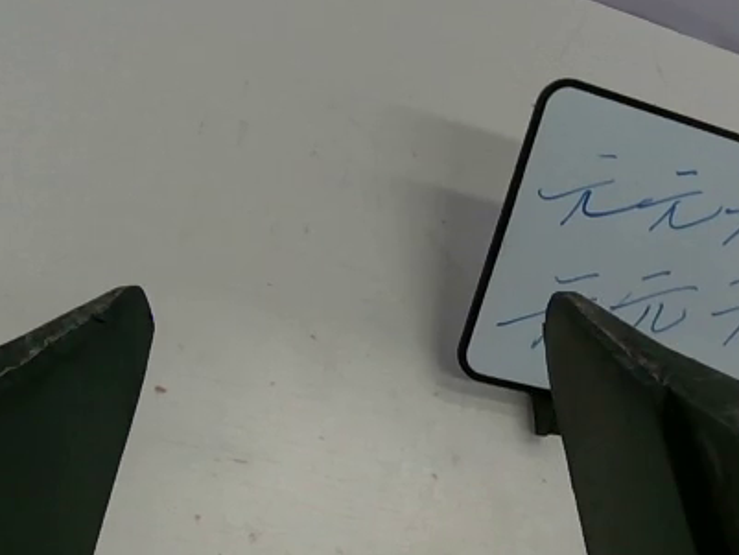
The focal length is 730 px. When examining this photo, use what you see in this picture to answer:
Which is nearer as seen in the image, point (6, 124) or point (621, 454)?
point (621, 454)

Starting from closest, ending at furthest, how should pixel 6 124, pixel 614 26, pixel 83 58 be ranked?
pixel 6 124 < pixel 83 58 < pixel 614 26

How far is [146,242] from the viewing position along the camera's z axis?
0.49m

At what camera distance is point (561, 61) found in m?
0.69

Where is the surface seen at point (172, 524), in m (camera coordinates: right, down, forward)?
(-0.115, 0.144, 0.432)

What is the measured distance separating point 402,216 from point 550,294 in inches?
5.23

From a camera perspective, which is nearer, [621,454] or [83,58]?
[621,454]

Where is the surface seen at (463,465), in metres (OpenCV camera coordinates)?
(0.064, 0.126, 0.499)

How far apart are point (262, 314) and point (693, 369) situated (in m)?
0.41

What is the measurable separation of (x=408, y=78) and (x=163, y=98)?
21.0cm

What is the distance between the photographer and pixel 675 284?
0.51 metres

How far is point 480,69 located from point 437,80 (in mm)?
48

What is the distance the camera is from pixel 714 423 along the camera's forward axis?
8.1cm

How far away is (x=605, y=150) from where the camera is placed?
1.545 ft

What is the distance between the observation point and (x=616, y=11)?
74.6 cm

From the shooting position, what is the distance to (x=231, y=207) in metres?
0.52

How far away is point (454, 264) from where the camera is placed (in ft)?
1.83

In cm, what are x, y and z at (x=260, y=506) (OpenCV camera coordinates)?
(-6.6, 13.8, 45.0)

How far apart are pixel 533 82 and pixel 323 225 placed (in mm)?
268

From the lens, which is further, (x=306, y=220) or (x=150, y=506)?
(x=306, y=220)

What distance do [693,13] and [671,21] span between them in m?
0.02

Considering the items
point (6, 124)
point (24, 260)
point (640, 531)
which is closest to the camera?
point (640, 531)

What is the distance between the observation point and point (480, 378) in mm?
500
